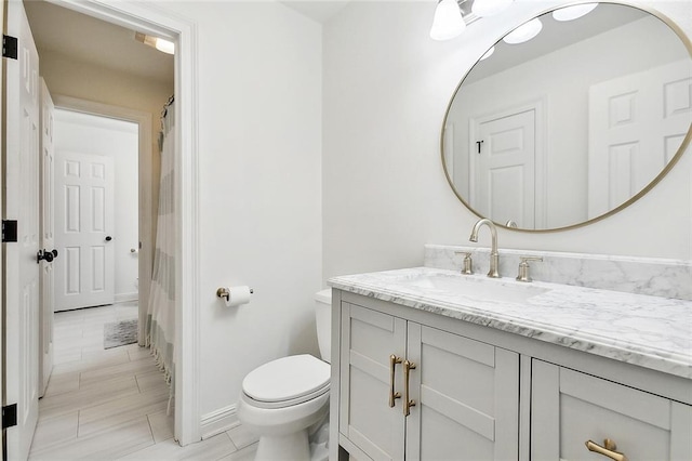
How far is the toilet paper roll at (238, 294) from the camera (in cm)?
173.0
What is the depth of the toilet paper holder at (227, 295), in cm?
171.9
